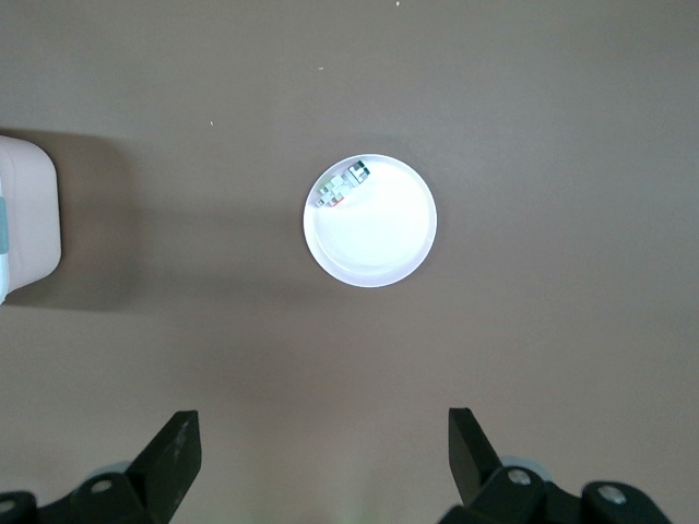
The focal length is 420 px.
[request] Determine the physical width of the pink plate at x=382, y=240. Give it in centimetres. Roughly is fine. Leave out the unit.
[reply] 19
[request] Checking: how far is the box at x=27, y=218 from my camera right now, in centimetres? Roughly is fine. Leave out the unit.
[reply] 53
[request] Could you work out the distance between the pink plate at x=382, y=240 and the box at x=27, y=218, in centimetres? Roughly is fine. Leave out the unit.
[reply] 46
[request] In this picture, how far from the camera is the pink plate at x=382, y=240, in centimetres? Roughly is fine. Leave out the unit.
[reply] 61
